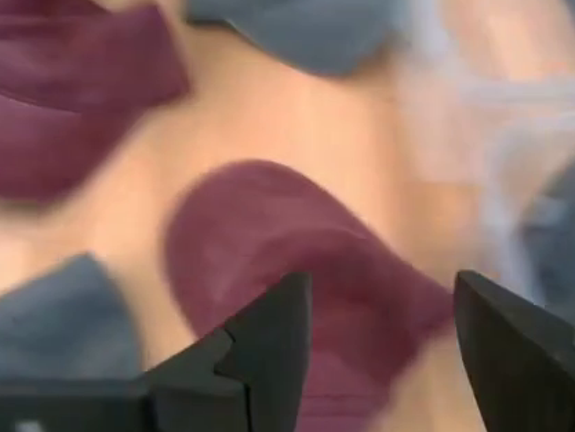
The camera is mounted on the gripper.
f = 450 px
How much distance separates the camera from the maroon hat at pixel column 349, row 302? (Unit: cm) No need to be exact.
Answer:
30 centimeters
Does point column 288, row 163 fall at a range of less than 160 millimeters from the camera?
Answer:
no
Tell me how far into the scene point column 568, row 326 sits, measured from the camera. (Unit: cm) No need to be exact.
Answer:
7 centimeters
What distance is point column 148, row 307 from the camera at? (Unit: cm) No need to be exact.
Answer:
34 centimeters
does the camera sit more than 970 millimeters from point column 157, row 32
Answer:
no
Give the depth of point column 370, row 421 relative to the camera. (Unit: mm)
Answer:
276 millimeters
